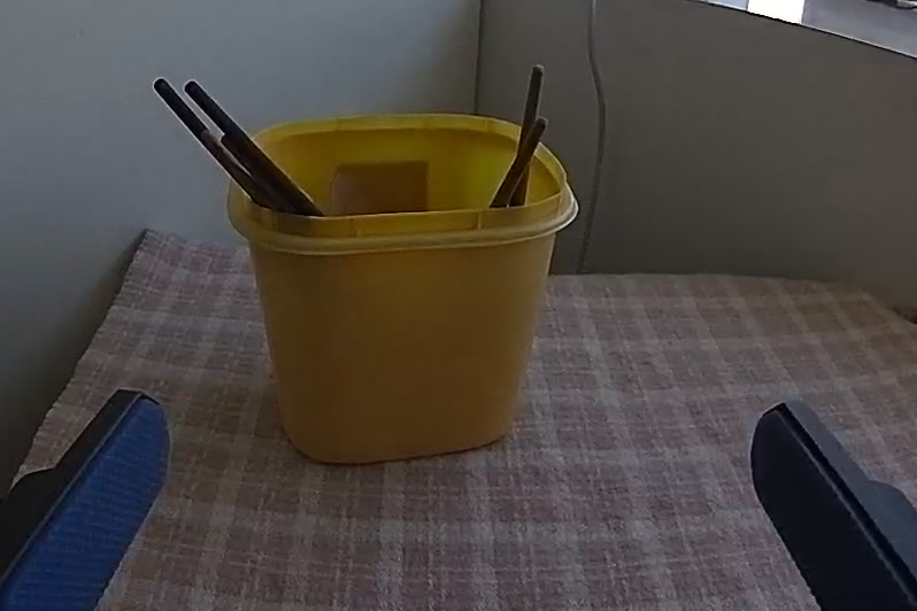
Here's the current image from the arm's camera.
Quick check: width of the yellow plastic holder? 12.0 centimeters
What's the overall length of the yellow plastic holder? 17.1 centimeters
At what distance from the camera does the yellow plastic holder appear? 27.8 centimeters
